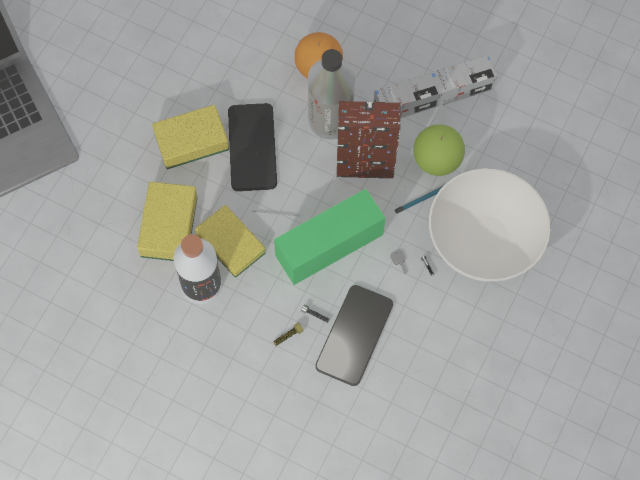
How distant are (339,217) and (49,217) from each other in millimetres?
447

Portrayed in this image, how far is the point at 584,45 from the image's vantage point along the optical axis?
2.078 metres

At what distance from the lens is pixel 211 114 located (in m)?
1.990

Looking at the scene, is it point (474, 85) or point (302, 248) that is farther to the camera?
point (474, 85)

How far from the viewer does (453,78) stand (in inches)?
78.84

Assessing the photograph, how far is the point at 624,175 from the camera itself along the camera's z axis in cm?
199.4

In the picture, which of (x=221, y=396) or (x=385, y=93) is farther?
(x=385, y=93)

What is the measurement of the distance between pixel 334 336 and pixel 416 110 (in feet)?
1.285

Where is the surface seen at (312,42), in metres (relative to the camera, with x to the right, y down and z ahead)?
(-0.012, -0.306, 1.999)

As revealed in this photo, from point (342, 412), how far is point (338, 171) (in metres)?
0.372

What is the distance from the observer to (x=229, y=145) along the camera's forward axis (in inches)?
78.88

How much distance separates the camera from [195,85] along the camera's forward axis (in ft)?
6.724

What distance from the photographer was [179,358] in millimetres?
1885

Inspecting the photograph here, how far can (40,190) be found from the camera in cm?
198.2

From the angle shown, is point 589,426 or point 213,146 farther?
point 213,146

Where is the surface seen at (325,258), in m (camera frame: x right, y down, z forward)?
(0.008, 0.027, 1.900)

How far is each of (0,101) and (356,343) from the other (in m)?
0.681
